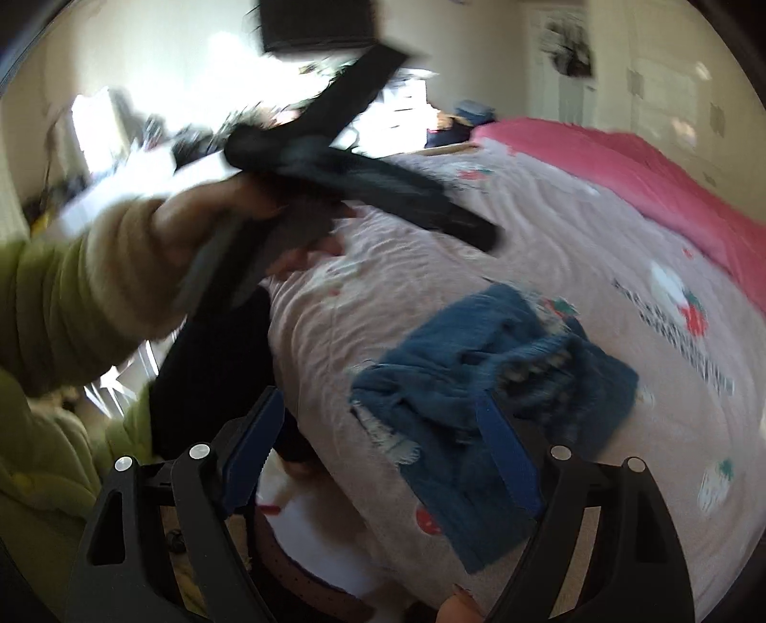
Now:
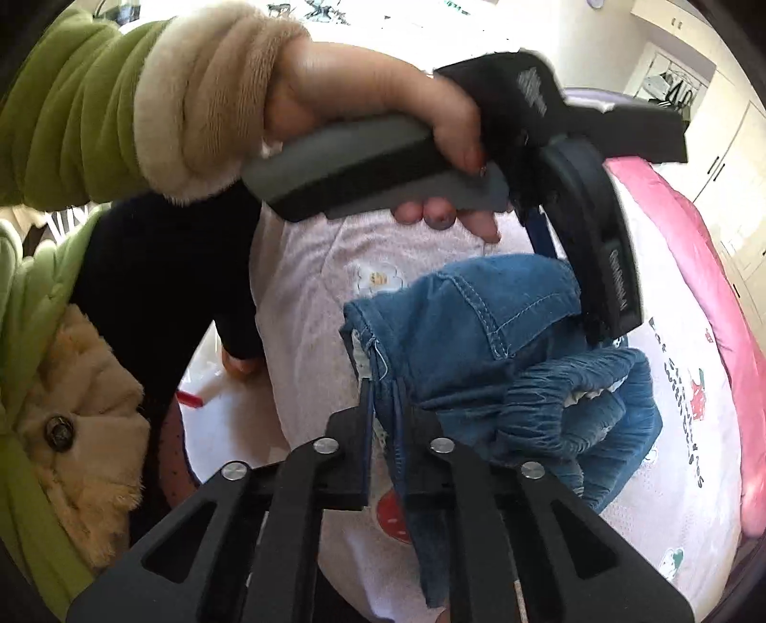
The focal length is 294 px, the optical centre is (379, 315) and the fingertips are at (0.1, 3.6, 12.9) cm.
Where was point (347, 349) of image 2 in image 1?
[361, 424]
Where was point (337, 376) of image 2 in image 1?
[362, 445]
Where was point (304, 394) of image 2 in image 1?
[347, 464]
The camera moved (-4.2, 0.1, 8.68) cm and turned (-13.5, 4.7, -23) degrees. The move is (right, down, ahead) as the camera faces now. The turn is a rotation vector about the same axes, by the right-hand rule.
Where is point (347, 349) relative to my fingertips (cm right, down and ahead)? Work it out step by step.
Match in image 1: (361, 424)
Lens distortion: too large to triangulate
Depth by eye: about 16.6 cm
Right of the camera = (x - centre x) * depth / focal length = (347 - 379) * 16.6 / 294 = -1.8 cm
Down from the camera = (y - centre y) * depth / focal length = (349 - 315) * 16.6 / 294 = 1.9 cm
From the fingertips = (right, down, depth) - fingertips = (-1.8, 1.9, 16.6) - (0.1, 3.6, 12.9) = (-1.9, -1.7, 3.7) cm
Between the fingers? no
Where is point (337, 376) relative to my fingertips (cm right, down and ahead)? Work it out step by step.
Match in image 1: (362, 445)
Lens distortion: too large to triangulate
Depth by eye: about 16.5 cm
Right of the camera = (x - centre x) * depth / focal length = (337 - 379) * 16.5 / 294 = -2.4 cm
Down from the camera = (y - centre y) * depth / focal length = (376 - 315) * 16.5 / 294 = 3.4 cm
From the fingertips = (right, down, depth) - fingertips = (-2.4, 3.4, 16.5) - (0.1, 3.6, 12.9) = (-2.5, -0.2, 3.6) cm
Between the fingers? no
